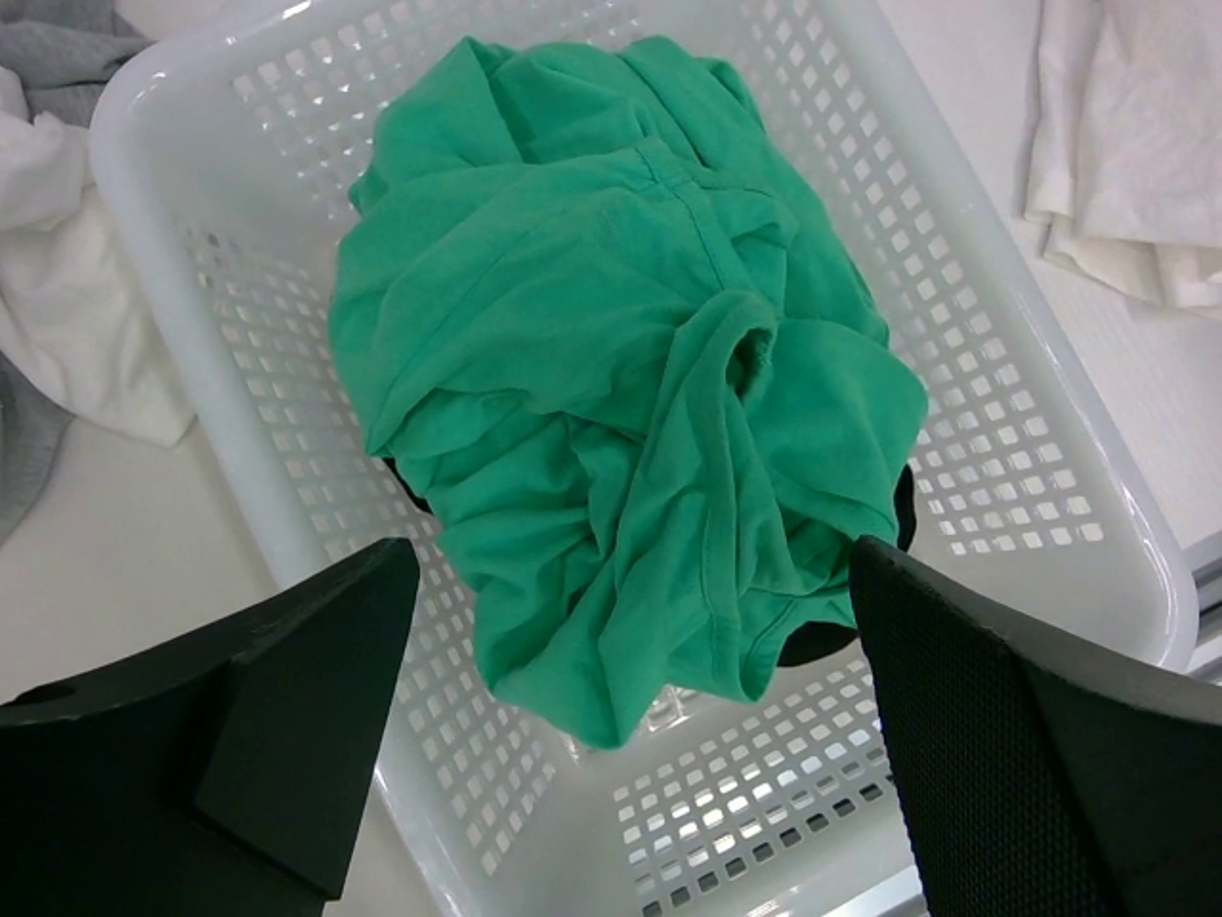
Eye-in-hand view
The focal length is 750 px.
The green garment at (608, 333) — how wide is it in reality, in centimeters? 16.8 cm
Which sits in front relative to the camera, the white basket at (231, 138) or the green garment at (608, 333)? the green garment
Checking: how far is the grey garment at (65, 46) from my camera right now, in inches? 12.2 in
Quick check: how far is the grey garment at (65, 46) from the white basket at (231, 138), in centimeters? 10.8 cm
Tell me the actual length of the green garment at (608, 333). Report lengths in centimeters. 24.4 cm
